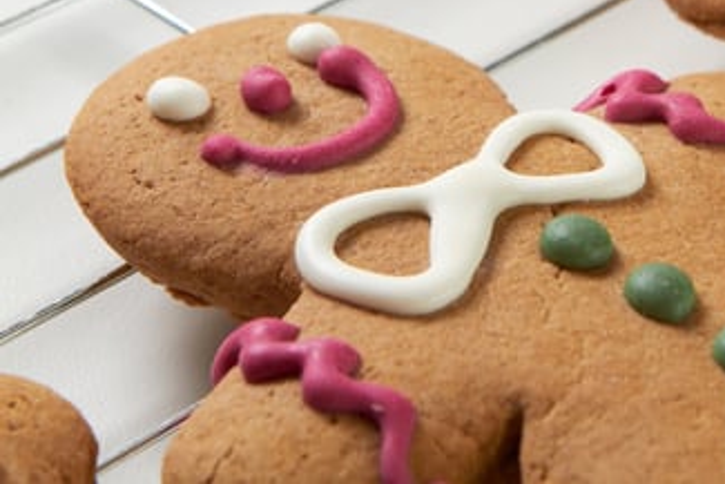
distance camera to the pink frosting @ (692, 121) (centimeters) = 28.7
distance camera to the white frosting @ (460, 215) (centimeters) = 27.4
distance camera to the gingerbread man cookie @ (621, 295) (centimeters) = 26.9
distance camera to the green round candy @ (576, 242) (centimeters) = 27.1
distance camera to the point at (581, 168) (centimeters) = 28.2
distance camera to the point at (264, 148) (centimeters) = 28.1
